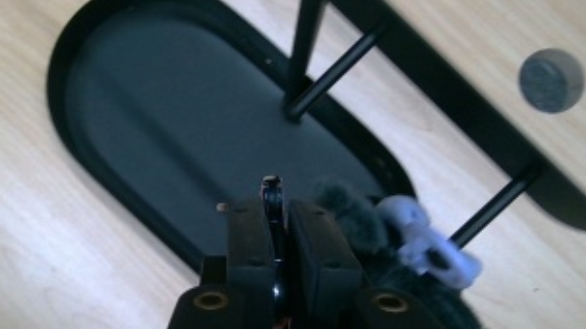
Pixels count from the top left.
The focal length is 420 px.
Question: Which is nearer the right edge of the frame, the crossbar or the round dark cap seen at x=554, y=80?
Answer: the round dark cap

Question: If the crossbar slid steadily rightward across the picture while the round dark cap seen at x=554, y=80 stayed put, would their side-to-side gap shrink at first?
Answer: yes

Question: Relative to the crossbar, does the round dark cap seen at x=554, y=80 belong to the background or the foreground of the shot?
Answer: the background

